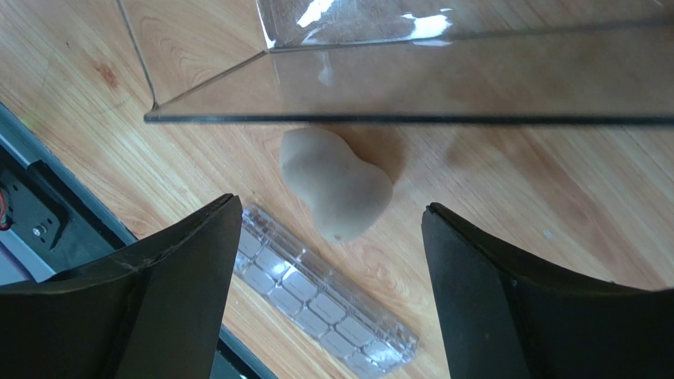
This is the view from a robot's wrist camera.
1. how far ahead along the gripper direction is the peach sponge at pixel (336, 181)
0.016m
